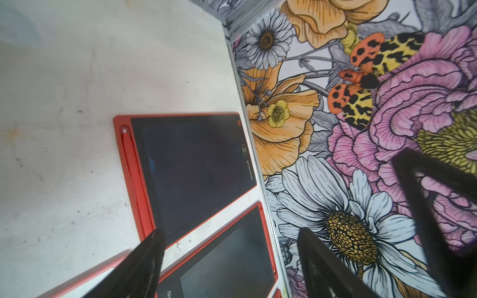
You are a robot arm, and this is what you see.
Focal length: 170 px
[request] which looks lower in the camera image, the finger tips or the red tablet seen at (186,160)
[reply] In the camera image, the finger tips appear lower than the red tablet seen at (186,160).
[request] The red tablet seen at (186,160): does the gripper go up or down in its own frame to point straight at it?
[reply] In the tool frame, the vertical direction toward the red tablet seen at (186,160) is down.
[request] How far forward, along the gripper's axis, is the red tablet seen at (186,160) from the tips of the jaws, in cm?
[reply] Counting only the direction the gripper points, the red tablet seen at (186,160) is ahead of the jaw tips by 13.4 centimeters.
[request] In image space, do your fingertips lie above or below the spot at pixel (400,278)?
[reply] The fingertips appear above the spot at pixel (400,278) in the frame.
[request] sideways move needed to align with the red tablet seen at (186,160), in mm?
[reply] The arm's lateral step to align the jaws with the red tablet seen at (186,160) is 65 millimeters to the left.
